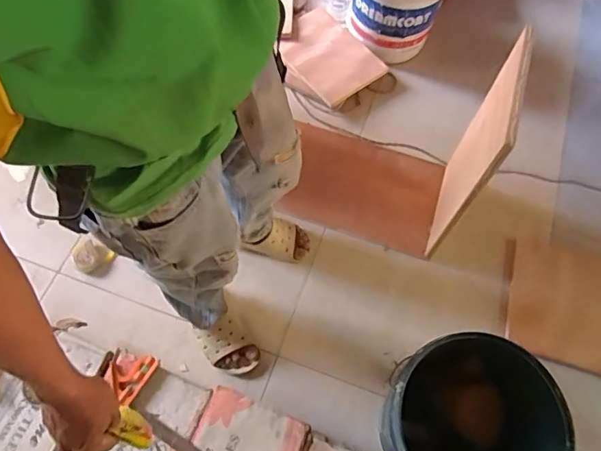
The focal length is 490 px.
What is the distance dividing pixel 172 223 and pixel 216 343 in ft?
2.22

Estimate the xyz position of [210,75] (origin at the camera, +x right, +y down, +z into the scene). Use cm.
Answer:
(-7.2, -12.1, 39.1)

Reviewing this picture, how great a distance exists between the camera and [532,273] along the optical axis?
4.215 ft

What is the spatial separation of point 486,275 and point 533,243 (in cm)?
14.7

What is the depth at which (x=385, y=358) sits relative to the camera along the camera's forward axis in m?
1.22

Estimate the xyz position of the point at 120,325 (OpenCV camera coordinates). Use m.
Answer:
(-0.428, 0.235, 1.191)

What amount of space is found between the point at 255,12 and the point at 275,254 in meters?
0.91

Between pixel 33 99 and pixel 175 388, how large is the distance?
31.80 inches

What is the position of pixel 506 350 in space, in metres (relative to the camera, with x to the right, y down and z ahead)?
(0.397, 0.240, 0.962)

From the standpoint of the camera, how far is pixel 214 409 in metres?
1.01

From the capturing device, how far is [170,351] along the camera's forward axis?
1.22 meters

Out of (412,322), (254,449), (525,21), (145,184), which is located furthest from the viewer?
(525,21)

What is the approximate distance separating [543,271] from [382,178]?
0.49 meters

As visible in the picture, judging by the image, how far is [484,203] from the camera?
1.36m

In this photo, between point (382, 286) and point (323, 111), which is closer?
point (382, 286)

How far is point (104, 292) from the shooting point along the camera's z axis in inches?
47.79

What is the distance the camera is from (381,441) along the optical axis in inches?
43.47

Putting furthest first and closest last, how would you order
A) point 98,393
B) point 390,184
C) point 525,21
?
point 525,21 → point 390,184 → point 98,393

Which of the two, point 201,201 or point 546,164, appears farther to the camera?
point 546,164

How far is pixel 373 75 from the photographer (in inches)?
61.34

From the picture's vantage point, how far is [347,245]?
1376 millimetres

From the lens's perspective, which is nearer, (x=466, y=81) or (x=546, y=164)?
(x=546, y=164)

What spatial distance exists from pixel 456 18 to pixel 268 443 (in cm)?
156.5
